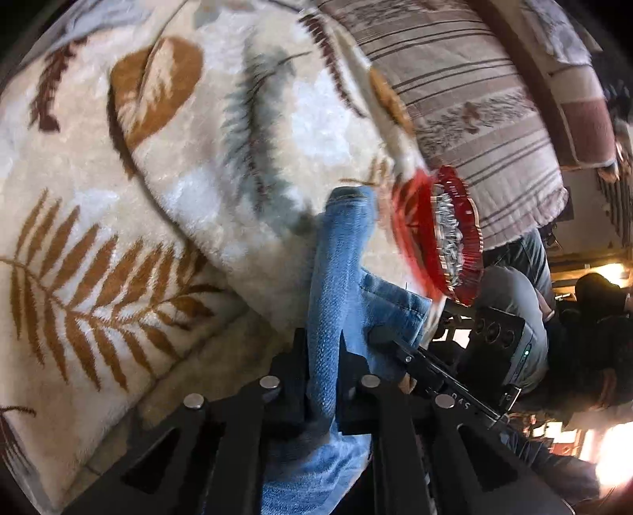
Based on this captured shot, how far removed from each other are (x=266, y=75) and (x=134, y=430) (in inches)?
12.37

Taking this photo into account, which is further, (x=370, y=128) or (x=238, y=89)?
(x=370, y=128)

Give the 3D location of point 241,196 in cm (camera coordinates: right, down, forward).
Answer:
(-4.3, -4.4, 13.4)

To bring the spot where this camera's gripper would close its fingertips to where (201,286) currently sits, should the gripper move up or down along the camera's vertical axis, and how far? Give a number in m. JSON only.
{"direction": "up", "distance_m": 0.026}

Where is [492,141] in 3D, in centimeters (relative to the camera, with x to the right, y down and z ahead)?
(31.2, -23.1, 29.6)

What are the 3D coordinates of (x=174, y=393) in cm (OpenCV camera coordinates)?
(-8.9, 7.7, 12.1)

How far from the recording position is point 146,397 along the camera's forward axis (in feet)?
0.359

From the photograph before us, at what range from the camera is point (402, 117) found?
10.57 inches

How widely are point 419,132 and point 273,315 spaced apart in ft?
1.247

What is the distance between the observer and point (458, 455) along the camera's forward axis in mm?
41

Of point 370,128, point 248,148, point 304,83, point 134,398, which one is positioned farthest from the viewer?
point 370,128

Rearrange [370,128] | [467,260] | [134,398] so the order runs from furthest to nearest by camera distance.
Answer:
[467,260] → [370,128] → [134,398]

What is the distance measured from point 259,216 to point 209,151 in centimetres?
6.8

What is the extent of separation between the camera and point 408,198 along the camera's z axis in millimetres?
285

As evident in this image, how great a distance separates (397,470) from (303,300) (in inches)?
3.94

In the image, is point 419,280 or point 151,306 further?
point 419,280

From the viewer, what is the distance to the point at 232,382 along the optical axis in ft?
0.481

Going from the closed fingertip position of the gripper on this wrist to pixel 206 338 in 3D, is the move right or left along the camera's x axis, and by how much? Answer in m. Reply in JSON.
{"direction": "left", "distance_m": 0.069}

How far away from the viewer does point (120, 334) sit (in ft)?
0.352

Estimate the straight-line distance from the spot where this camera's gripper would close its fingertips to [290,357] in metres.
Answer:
0.037

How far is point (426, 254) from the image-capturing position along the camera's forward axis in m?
0.281

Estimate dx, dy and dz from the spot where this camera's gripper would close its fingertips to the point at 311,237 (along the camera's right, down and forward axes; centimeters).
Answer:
(-0.2, -5.5, 0.8)

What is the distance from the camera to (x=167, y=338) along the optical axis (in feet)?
0.412

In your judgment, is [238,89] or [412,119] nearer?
[238,89]

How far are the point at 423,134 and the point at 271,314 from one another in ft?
1.249

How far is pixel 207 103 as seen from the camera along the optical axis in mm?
148
